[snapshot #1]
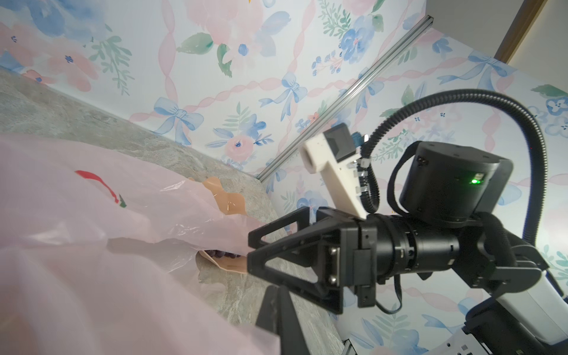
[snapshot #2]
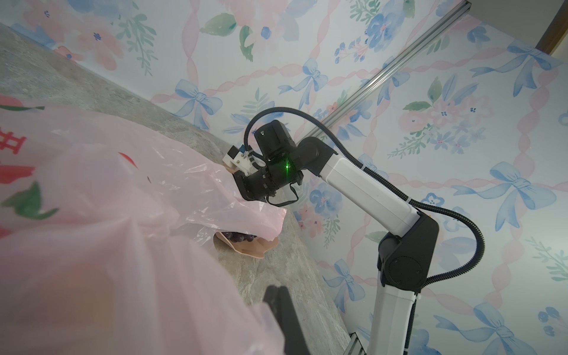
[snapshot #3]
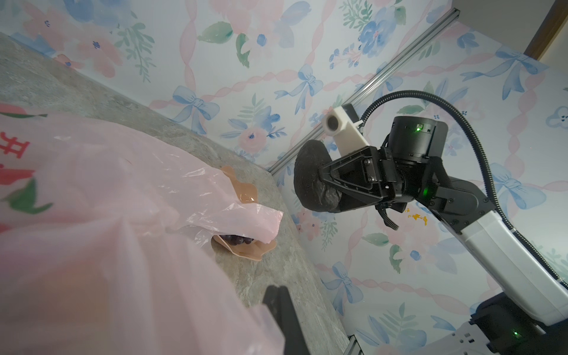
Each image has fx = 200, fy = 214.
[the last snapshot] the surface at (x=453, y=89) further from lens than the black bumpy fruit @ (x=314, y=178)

Yes.

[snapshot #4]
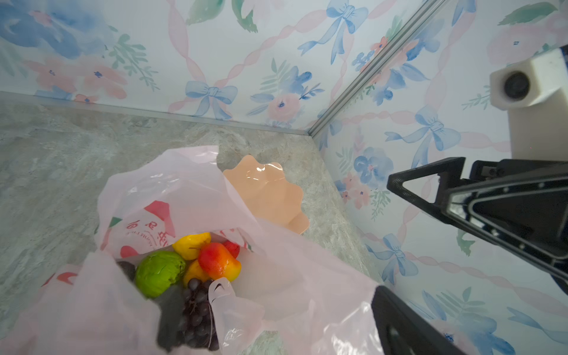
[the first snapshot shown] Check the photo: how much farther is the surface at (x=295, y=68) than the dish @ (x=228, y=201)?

Approximately 13 cm.

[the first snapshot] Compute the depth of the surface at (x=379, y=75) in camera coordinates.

Its depth is about 86 cm.

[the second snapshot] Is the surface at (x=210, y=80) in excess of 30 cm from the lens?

Yes.

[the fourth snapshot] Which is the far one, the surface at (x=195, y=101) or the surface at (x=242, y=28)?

The surface at (x=195, y=101) is deeper.

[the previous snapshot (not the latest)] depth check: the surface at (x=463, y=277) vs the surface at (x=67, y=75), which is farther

It would be the surface at (x=463, y=277).

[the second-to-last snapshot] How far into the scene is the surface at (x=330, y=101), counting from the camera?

Maybe 86 cm.

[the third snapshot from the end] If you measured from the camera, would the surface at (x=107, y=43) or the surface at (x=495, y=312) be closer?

Going with the surface at (x=107, y=43).

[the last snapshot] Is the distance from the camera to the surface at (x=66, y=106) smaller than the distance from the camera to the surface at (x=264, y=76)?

Yes.

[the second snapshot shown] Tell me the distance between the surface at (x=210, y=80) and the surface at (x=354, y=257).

They're about 77 cm apart.

